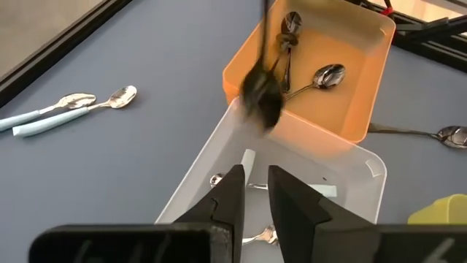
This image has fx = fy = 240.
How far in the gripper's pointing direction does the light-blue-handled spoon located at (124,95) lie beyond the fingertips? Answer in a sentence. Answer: In the gripper's forward direction, the gap from the tips to the light-blue-handled spoon located at (124,95) measures 23.6 centimeters.
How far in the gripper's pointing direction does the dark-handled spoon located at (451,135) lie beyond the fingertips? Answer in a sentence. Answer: In the gripper's forward direction, the gap from the tips to the dark-handled spoon located at (451,135) measures 22.6 centimeters.
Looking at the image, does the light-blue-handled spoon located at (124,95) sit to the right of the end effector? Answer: no
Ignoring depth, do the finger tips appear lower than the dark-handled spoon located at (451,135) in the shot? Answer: Yes.
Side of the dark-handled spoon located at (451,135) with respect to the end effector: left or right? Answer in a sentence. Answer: The dark-handled spoon located at (451,135) lies to the gripper's right.
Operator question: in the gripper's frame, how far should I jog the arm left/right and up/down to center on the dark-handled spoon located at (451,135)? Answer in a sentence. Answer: In the gripper frame, pointing the fingers straight at the dark-handled spoon located at (451,135) calls for a shift of 30.6 centimeters to the right and 6.4 centimeters down.
